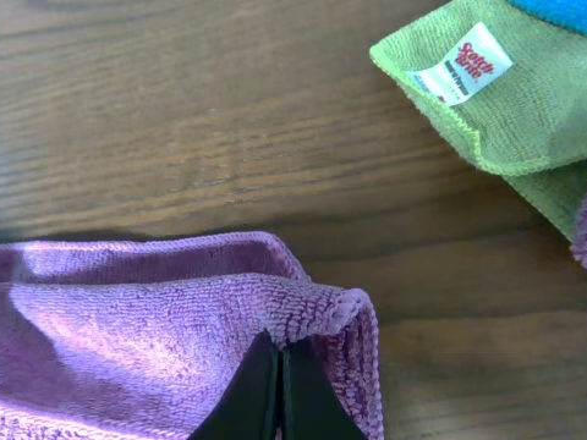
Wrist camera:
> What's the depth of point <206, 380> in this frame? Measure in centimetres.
About 13.5 cm from the camera.
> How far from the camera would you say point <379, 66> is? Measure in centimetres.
I'd say 16.8 cm.
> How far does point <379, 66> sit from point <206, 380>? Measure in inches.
Estimated: 5.6 in.
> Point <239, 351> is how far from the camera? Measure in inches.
Approximately 4.8 in.
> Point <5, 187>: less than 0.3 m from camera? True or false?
true
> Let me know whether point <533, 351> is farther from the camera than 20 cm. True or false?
false
